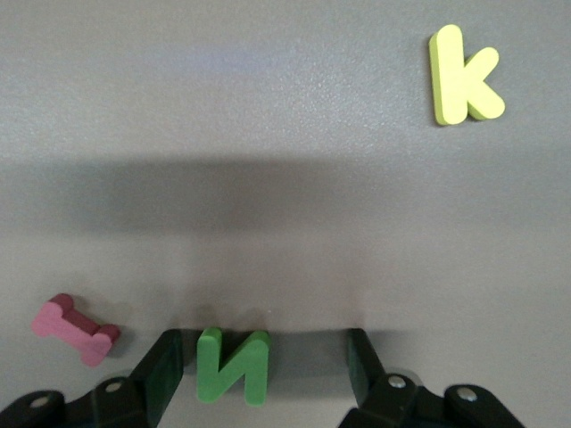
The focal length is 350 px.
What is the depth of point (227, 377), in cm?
14.2
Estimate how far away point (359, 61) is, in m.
0.126
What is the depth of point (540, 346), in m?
0.147
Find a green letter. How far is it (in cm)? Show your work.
Location: (248, 360)
Edges: (197, 364), (267, 369)
Apparent size = √((267 - 197)² + (369 - 364)²) = 70 px
Real size ≈ 2.9 cm
Depth = focal length · real size / apparent size = 350 · 2.9 / 70 = 14.5 cm
